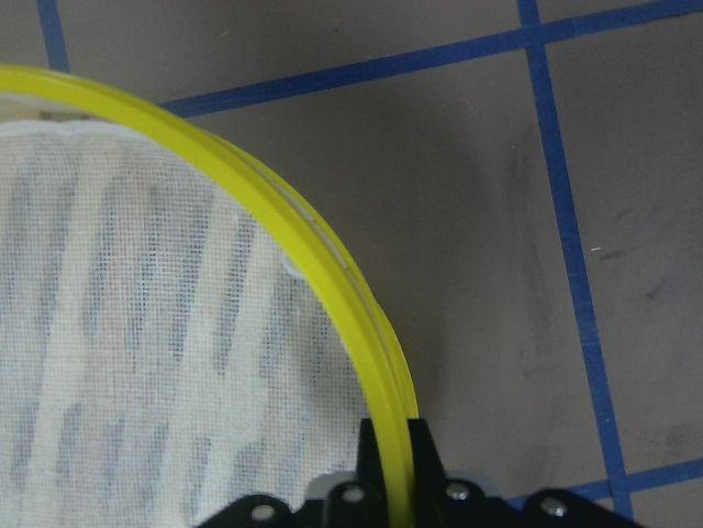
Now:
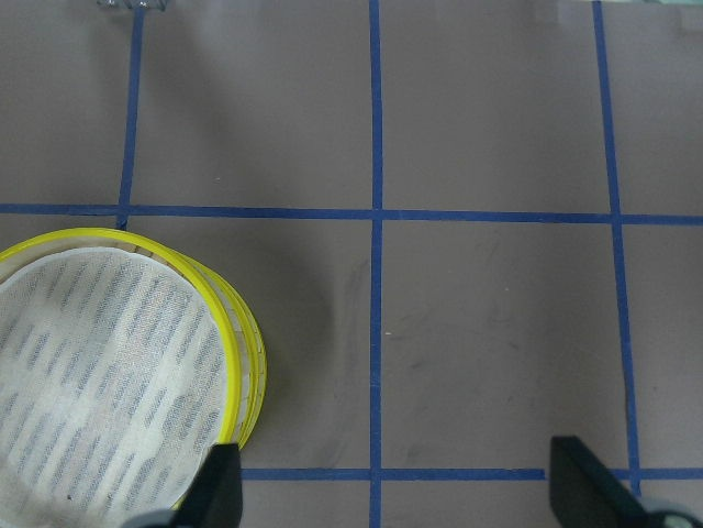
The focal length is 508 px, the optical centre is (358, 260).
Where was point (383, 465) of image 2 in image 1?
[629, 469]
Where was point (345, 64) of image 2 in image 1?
out of view
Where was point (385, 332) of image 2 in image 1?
[589, 249]
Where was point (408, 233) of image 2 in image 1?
[596, 59]
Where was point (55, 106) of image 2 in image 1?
out of view
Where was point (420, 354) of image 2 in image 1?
[658, 273]
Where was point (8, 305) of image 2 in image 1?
out of view
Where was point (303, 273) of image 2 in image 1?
[422, 174]
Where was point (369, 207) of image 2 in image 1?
[515, 25]
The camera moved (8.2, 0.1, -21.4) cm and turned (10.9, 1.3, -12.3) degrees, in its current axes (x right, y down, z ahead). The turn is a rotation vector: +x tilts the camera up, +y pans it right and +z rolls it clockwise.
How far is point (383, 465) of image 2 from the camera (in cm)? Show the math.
Same point in image 1: (629, 469)
Lens distortion: small
Corrected for the turn = (629, 469) rotated by (-10.9, -1.3, 12.3) degrees = (578, 650)
Parallax in x = 578 − 383 = 195 px
Pixels from centre = 578 − 358 = 220 px
Depth = (focal length × move right − pixels from centre × move ahead) ÷ parallax = (508 × 8.2 − 220 × (-21.4)) ÷ 195 = (4165.6 − (-4708)) ÷ 195 = 8873.6 ÷ 195 = 45.5 cm
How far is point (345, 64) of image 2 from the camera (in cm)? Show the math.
Same point in image 1: out of view, so can't triangulate
Depth by eye ≈ 51.4 cm
